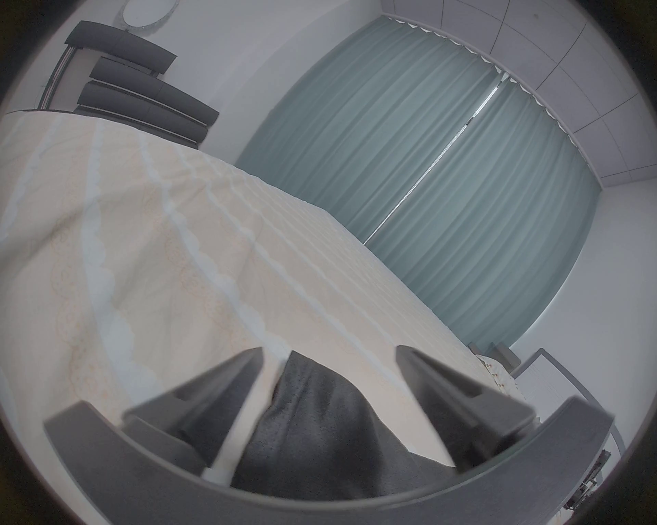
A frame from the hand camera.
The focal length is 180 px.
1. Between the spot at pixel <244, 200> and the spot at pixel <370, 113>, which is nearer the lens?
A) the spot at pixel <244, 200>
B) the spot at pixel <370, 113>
A)
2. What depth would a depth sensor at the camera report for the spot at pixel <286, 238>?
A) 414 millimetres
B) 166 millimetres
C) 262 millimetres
C)
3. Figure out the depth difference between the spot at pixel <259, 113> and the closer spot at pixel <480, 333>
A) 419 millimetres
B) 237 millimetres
B)
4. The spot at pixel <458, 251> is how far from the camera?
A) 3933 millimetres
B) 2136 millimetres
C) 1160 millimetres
C)
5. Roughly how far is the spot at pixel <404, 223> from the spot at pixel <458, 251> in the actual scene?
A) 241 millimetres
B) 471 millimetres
B)
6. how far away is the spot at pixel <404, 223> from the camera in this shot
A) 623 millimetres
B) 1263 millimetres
B)
